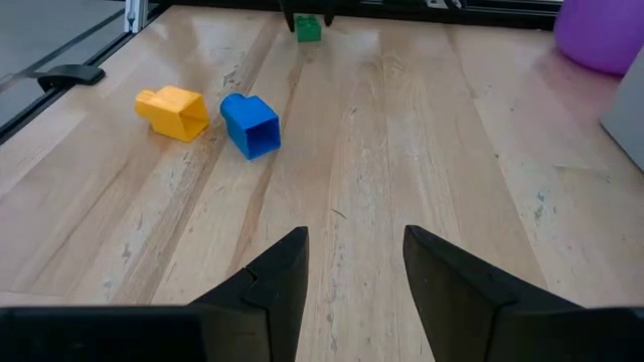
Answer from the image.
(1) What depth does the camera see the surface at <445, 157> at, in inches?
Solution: ~11.0 inches.
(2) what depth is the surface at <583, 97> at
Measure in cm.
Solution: ~35.4 centimetres.
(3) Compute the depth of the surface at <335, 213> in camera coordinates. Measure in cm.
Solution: ~23.3 centimetres.
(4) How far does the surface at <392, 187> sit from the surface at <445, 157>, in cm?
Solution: ~6.2 centimetres.
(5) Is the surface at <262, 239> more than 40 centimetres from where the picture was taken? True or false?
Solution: False.
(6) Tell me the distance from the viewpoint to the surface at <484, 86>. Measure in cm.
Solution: ~36.3 centimetres.
